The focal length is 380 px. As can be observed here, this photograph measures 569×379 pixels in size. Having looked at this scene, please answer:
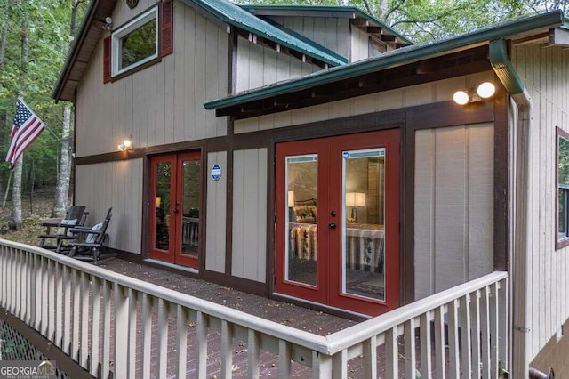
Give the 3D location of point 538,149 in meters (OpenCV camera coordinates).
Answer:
(2.35, -0.38, 3.49)

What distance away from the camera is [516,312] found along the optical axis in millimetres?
2959

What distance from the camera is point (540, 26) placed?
247cm

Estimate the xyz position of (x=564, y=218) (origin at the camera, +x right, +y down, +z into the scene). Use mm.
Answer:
(3334, 343, 4473)

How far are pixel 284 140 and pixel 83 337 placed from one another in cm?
299

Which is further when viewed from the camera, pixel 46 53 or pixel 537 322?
pixel 46 53

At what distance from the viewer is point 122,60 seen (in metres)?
8.17

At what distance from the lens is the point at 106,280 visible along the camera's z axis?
2.67 meters

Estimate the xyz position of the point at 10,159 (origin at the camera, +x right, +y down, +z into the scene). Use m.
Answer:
(-4.66, -0.51, 6.40)

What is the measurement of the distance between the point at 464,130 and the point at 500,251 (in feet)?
3.47

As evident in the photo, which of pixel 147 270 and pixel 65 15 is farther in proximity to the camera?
pixel 65 15

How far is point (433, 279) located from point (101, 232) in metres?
6.14

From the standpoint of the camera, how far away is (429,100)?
347cm

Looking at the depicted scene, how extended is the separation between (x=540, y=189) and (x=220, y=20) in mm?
4632

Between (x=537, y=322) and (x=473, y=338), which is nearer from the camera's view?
(x=473, y=338)

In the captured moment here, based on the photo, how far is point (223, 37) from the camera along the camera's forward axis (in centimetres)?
577

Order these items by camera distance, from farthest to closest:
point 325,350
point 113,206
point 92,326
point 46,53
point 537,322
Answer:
point 46,53 > point 113,206 > point 537,322 > point 92,326 > point 325,350

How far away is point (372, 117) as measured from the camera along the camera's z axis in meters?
3.89

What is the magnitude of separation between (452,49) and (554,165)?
2.02 meters

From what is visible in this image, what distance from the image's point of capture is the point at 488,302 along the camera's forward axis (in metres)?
2.57

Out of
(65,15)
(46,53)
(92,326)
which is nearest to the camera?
(92,326)

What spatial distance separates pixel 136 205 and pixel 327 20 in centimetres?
548

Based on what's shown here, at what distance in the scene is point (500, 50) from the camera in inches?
104
